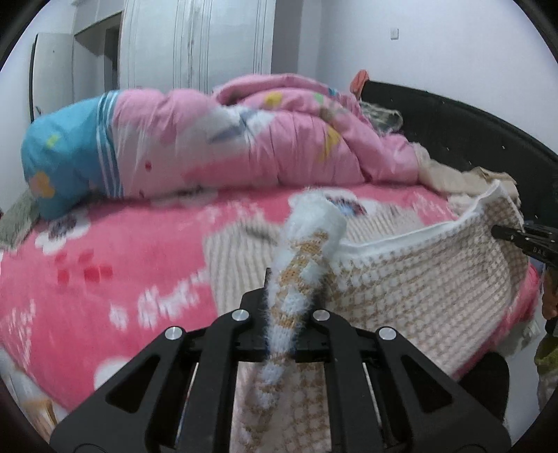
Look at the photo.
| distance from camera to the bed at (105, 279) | 10.9 in |
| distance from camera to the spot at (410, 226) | 15.4 in |
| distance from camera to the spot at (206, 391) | 1.7 in |
